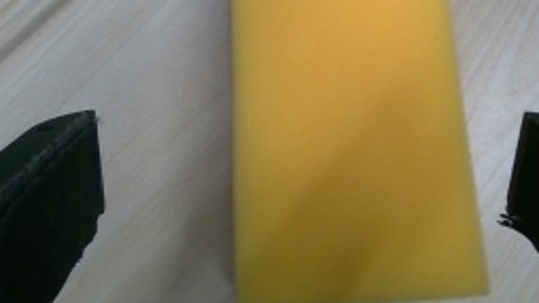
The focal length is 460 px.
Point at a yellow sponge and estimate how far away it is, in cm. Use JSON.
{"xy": [357, 234], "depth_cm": 12.9}
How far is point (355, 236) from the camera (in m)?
0.129
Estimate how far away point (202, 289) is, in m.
0.150
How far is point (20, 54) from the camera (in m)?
0.159
